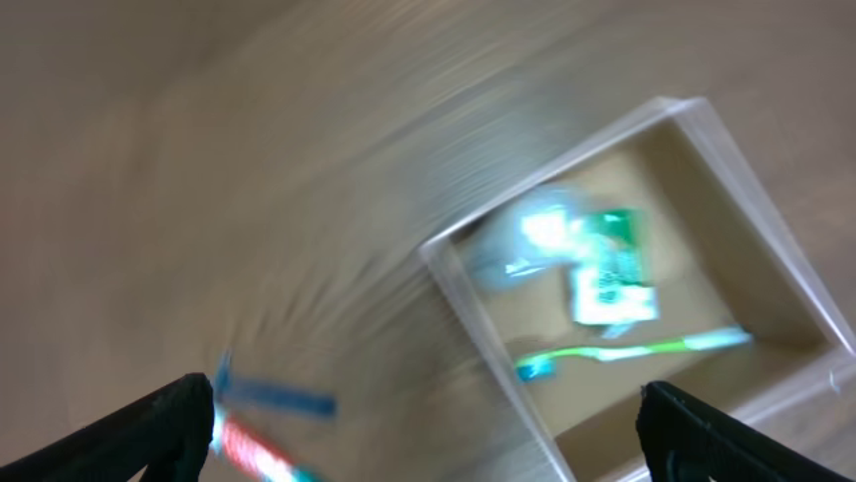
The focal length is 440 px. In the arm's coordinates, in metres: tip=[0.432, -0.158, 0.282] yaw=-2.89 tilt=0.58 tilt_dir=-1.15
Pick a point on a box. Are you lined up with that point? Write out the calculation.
Box: at (460, 289)
Going straight down, the gripper lands at: (463, 318)
Offset right in the image ≈ -0.002 m
Offset up in the image ≈ 0.024 m
Image right, in the arm's axes = (cos(yaw), sin(yaw)) = (cos(-2.89), sin(-2.89)) = (-0.969, -0.249)
Image up, in the arm's axes = (-sin(yaw), cos(yaw)) = (0.249, -0.969)
Move = offset right × image right + offset up × image up = -0.002 × (-0.969, -0.249) + 0.024 × (0.249, -0.969) = (0.008, -0.023) m
Goal = tip + move = (0.432, -0.158) + (0.008, -0.023) = (0.440, -0.181) m
Distance to move = √(0.008² + (-0.023)²) = 0.024 m
Lined up (within 0.02 m)? 0.024 ≥ 0.02, so no
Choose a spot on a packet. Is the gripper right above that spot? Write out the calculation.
Packet: at (609, 268)
Going straight down, the gripper lands at: (463, 318)
Offset right in the image ≈ 0.122 m
Offset up in the image ≈ 0.044 m
Image right, in the arm's axes = (cos(yaw), sin(yaw)) = (cos(-2.89), sin(-2.89)) = (-0.969, -0.249)
Image up, in the arm's axes = (-sin(yaw), cos(yaw)) = (0.249, -0.969)
Move = offset right × image right + offset up × image up = 0.122 × (-0.969, -0.249) + 0.044 × (0.249, -0.969) = (-0.107, -0.073) m
Goal = tip + move = (0.432, -0.158) + (-0.107, -0.073) = (0.325, -0.231) m
Distance to move = √((-0.107)² + (-0.073)²) = 0.130 m
Lined up (within 0.02 m)? 0.130 ≥ 0.02, so no
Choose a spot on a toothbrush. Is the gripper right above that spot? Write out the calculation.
Toothbrush: at (629, 351)
Going straight down, the gripper lands at: (463, 318)
Offset right in the image ≈ 0.140 m
Offset up in the image ≈ -0.026 m
Image right, in the arm's axes = (cos(yaw), sin(yaw)) = (cos(-2.89), sin(-2.89)) = (-0.969, -0.249)
Image up, in the arm's axes = (-sin(yaw), cos(yaw)) = (0.249, -0.969)
Move = offset right × image right + offset up × image up = 0.140 × (-0.969, -0.249) + (-0.026) × (0.249, -0.969) = (-0.142, -0.010) m
Goal = tip + move = (0.432, -0.158) + (-0.142, -0.010) = (0.290, -0.168) m
Distance to move = √((-0.142)² + (-0.010)²) = 0.142 m
Lined up (within 0.02 m)? 0.142 ≥ 0.02, so no
